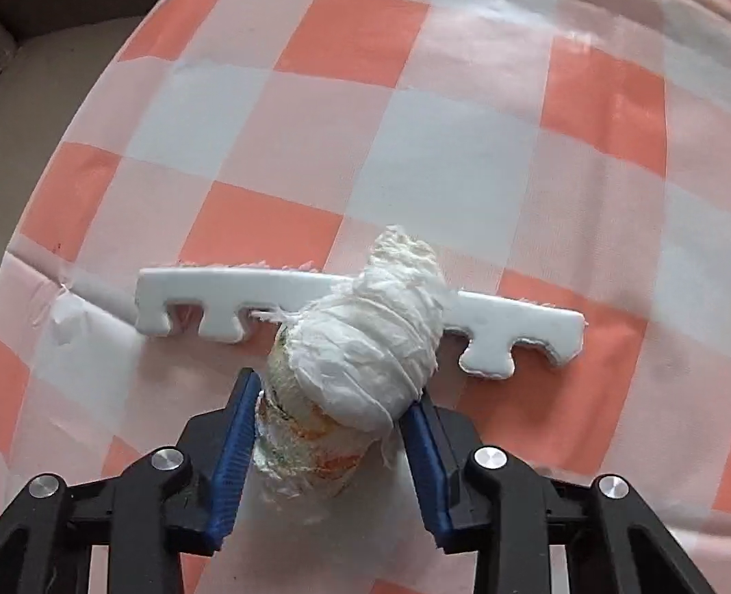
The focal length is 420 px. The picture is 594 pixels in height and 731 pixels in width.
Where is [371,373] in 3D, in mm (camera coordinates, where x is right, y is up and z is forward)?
(1, -18, 97)

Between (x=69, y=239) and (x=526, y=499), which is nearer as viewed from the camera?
(x=526, y=499)

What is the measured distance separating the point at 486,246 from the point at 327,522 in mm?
105

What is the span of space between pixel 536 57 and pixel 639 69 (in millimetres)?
52

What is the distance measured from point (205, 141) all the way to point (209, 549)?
0.503 feet

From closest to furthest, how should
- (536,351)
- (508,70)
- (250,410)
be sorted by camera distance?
1. (250,410)
2. (536,351)
3. (508,70)

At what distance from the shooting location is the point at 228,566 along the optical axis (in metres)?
0.125

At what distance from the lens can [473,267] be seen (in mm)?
135

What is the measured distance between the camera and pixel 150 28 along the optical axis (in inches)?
7.33

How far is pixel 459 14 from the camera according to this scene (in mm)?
154

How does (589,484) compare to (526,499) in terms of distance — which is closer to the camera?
(526,499)

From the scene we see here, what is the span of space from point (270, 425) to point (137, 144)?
14.5 cm

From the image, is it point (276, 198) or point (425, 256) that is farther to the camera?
point (276, 198)

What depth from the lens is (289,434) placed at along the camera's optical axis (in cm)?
10.3

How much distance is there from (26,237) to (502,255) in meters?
0.226

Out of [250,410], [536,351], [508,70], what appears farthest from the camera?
[508,70]

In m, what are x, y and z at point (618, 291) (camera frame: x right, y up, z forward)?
(0.087, 0.001, 0.126)

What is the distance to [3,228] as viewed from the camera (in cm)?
53.5

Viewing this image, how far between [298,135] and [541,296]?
0.107 metres

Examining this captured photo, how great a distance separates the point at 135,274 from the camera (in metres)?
0.153

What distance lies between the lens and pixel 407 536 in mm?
121

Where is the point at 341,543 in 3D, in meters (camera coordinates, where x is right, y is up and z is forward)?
(-0.007, -0.082, 0.123)

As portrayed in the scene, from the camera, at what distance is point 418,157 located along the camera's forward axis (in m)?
0.145
